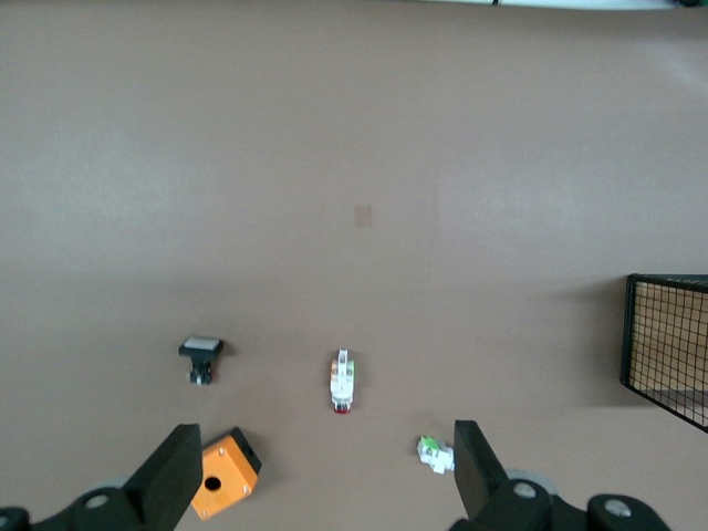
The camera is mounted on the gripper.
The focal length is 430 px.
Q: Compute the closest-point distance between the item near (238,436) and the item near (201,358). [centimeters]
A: About 7.4 cm.
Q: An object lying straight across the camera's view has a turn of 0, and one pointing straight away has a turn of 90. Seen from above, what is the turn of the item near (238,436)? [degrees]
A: About 56°.
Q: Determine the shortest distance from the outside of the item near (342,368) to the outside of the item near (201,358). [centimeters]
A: About 15.1 cm.
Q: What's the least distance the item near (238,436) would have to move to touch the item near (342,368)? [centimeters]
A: About 13.6 cm.
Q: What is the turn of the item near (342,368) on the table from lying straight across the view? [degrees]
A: About 90°.
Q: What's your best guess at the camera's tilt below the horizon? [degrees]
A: About 85°.
